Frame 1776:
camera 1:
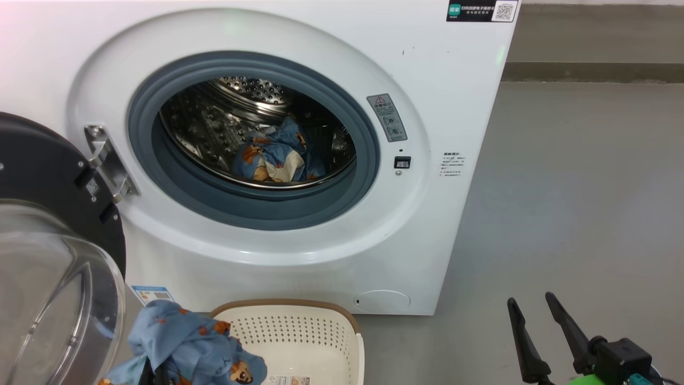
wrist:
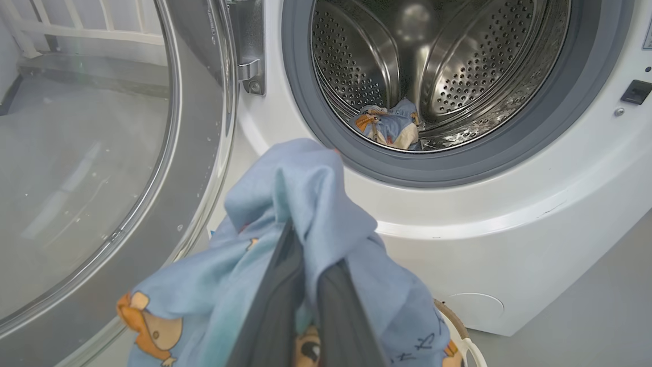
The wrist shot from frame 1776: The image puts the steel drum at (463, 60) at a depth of 0.556m.
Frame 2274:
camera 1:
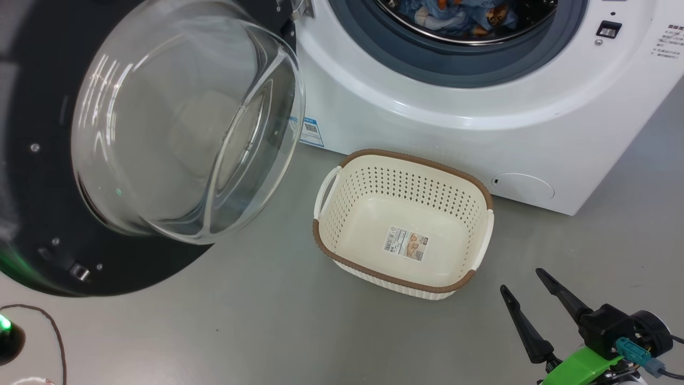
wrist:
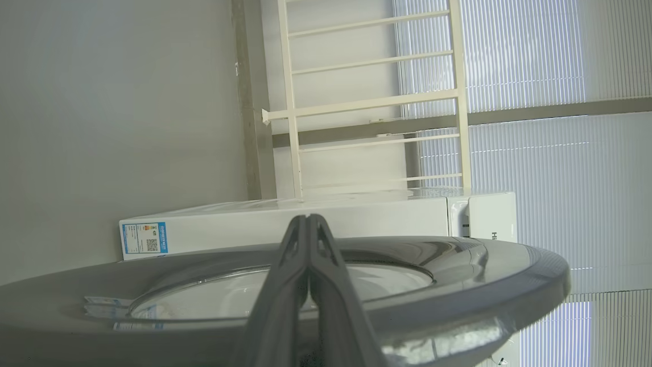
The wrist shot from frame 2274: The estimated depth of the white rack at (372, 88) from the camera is 1.159m.
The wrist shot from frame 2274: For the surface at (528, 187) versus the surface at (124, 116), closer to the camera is the surface at (124, 116).
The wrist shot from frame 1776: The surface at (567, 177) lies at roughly 0.319m from the camera.
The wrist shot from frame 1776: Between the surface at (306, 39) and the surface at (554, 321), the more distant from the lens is the surface at (554, 321).
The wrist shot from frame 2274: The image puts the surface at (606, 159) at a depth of 1.114m.
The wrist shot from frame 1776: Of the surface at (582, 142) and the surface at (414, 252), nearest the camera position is the surface at (582, 142).
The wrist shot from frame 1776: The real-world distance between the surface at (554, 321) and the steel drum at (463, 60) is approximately 0.551m.
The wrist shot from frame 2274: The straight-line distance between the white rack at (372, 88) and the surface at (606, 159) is 0.984m.
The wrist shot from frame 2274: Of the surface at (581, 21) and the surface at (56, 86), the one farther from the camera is the surface at (581, 21).
